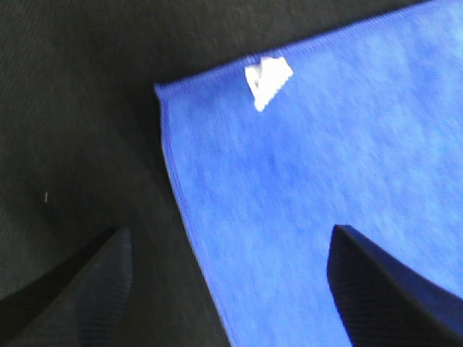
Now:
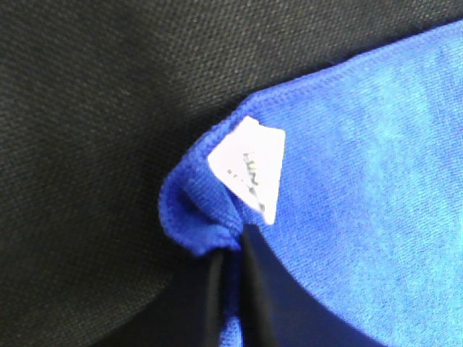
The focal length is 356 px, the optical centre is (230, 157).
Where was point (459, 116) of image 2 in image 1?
[423, 72]
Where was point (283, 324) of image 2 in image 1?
on the gripper
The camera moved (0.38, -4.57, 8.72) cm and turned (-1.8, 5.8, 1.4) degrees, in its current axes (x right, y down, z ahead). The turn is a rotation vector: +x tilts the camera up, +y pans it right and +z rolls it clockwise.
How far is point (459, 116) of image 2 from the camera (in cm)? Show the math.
Match in image 1: (423, 72)
Lens distortion: small
Without the rotation = (423, 72) rotated by (1.8, -5.8, -1.4) degrees = (378, 60)
Disparity in x = 378 - 459 = -81 px
Pixels from centre = 378 - 230 = 148 px
Depth = (focal length * move right - pixels from centre * move ahead) / disparity = (356 * 0.38 - 148 * 8.72) / (-81) = (135.28 - 1290.56) / (-81) = -1155.28 / (-81) = 14.3 cm
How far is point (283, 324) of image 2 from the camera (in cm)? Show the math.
Match in image 1: it moves with the camera, so can't triangulate
Depth: about 6.5 cm
